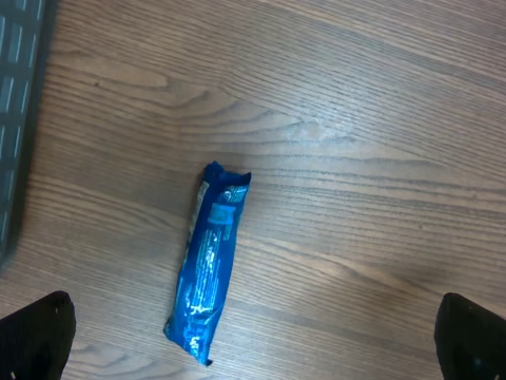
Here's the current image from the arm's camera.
The forward offset of the blue packet seen at [212, 238] from the gripper's fingertips along the approach axis is 7.1 inches.
In the left-right direction, the blue packet seen at [212, 238] is displaced from the claw by 1.3 inches to the left.
